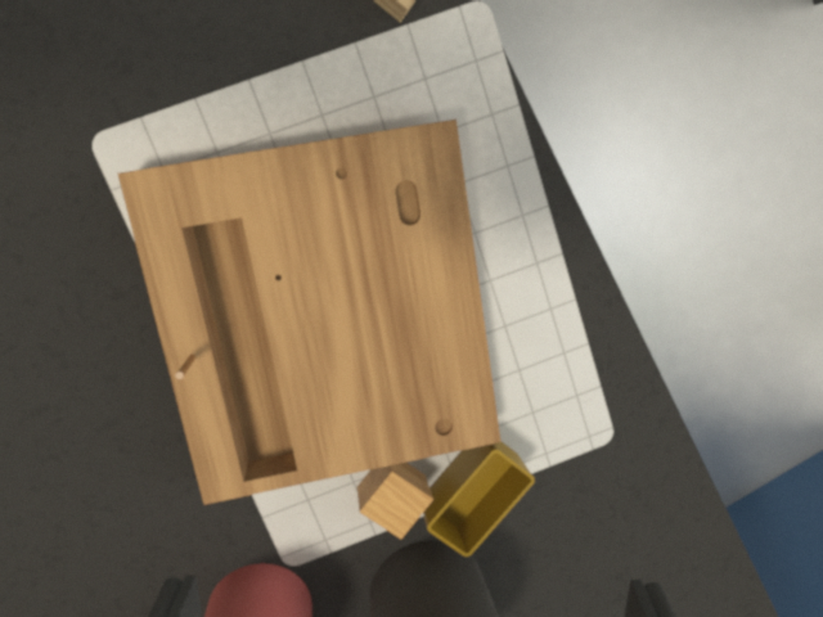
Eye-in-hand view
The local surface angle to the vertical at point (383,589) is 0 degrees.
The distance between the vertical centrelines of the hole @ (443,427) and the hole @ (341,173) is 17.7 centimeters.
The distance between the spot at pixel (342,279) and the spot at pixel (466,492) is 19.4 centimeters.
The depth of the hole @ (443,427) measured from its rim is 0.4 centimeters.
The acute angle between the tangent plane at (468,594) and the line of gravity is 0 degrees.
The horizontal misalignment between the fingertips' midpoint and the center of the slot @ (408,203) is 7.5 centimeters.
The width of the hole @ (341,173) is 0.7 centimeters.
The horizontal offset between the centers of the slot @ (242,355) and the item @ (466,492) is 19.1 centimeters.
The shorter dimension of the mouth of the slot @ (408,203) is 1.4 centimeters.
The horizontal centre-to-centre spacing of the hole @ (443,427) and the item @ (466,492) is 6.3 centimeters.
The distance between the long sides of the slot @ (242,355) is 3.5 centimeters.
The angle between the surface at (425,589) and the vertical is 0 degrees.
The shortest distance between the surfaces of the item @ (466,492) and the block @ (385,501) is 0.8 centimeters.
